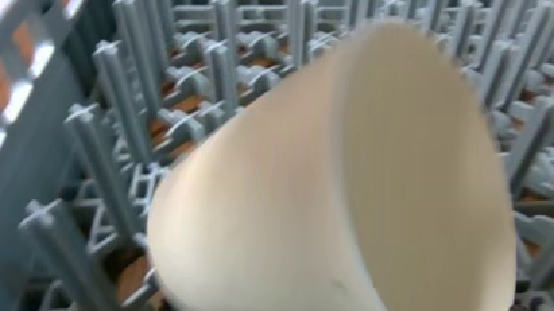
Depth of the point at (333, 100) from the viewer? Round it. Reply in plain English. The depth of the point at (333, 100) is 7 cm.
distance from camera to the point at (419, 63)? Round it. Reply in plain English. The camera's distance to the point at (419, 63) comes out to 9 cm.
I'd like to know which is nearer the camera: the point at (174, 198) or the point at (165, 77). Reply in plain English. Of the two, the point at (174, 198) and the point at (165, 77), the one nearest the camera is the point at (174, 198).
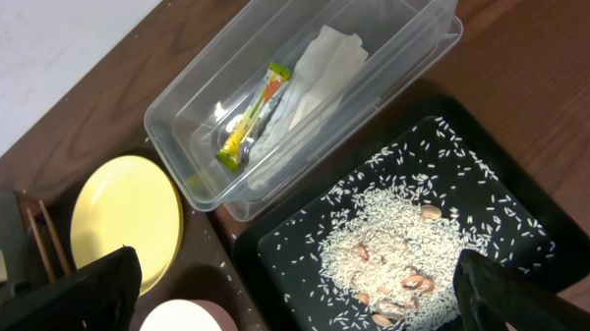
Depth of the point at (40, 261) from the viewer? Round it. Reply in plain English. The depth of the point at (40, 261) is 48 cm.
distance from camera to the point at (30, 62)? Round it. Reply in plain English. The camera's distance to the point at (30, 62) comes out to 45 cm.
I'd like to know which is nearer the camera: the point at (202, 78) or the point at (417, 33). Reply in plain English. Of the two, the point at (202, 78) and the point at (417, 33), the one nearest the camera is the point at (417, 33).
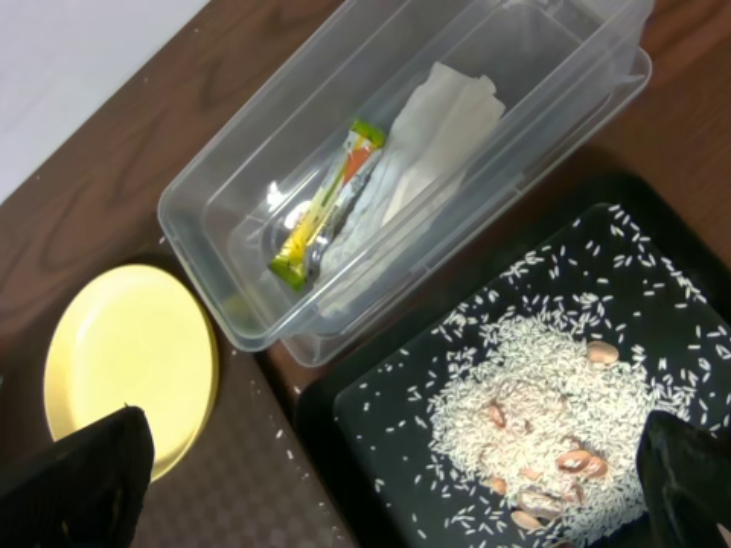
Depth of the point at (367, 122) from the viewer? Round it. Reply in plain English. The depth of the point at (367, 122) is 38 cm.
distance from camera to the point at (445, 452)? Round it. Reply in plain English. The camera's distance to the point at (445, 452) comes out to 33 cm.
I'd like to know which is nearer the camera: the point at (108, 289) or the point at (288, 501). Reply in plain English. Of the two, the point at (108, 289) and the point at (288, 501), the one nearest the camera is the point at (288, 501).
